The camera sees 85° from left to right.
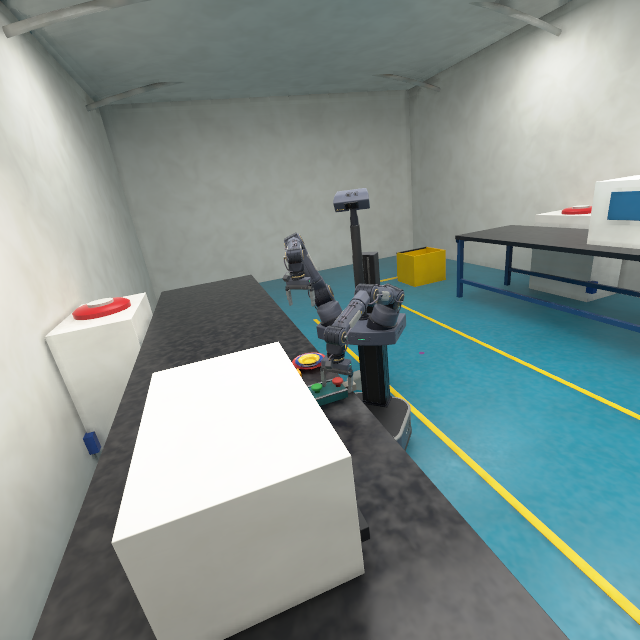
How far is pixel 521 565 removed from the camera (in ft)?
4.974

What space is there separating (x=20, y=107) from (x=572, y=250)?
4.757 m

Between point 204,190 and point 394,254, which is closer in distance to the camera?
point 204,190

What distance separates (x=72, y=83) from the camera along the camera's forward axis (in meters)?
4.320

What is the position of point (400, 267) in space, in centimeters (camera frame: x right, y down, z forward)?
(136.7, -89.1, 586.4)

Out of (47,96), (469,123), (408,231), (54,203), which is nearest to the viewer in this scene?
(54,203)

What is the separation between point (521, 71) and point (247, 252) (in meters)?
5.230

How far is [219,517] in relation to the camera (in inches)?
22.66

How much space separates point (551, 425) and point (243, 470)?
240.0cm

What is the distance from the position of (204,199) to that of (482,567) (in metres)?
6.829

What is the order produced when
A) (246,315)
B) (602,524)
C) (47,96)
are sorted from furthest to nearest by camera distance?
(47,96) → (246,315) → (602,524)

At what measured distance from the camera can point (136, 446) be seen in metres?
0.734

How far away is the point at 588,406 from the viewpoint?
2.422m

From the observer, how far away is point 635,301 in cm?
399.3

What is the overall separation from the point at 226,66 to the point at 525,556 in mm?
5873

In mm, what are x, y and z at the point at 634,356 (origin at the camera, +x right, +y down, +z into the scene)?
(2673, 310, 2936)

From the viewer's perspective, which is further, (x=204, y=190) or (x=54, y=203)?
(x=204, y=190)

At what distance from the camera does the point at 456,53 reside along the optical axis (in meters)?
5.336

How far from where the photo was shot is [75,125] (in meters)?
4.007

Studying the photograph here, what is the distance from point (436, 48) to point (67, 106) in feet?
16.124

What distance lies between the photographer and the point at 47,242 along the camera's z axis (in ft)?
8.349

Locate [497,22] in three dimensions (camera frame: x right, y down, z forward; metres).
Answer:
(2.258, -3.784, 4.393)
